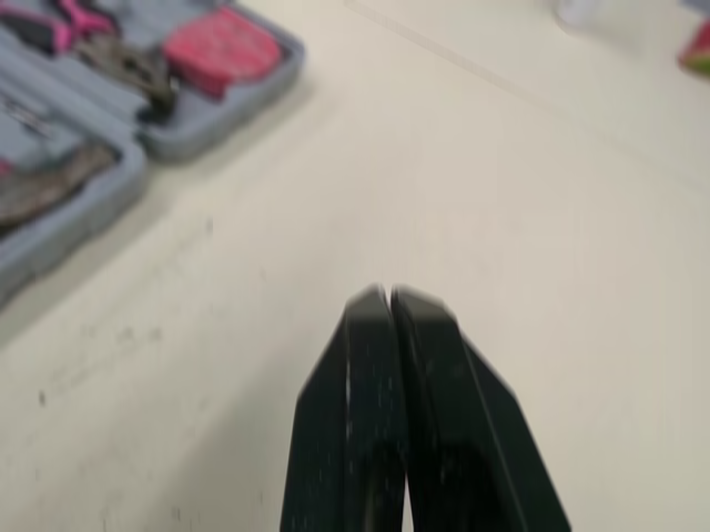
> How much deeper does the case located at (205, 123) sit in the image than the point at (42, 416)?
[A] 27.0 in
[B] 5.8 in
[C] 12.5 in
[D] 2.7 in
[D] 2.7 in
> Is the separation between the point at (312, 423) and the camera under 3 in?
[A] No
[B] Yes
[B] Yes
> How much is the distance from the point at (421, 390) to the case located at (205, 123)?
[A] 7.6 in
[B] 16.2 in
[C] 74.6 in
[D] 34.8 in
[A] 7.6 in
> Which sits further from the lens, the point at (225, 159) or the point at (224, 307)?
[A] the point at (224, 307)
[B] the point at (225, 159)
[B] the point at (225, 159)
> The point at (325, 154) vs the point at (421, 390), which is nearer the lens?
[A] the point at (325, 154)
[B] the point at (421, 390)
[B] the point at (421, 390)
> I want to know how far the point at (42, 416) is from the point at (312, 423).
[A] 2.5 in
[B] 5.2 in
[B] 5.2 in
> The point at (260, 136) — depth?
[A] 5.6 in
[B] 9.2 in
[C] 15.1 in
[B] 9.2 in
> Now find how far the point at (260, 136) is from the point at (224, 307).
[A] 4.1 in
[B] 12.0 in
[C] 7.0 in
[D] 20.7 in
[A] 4.1 in
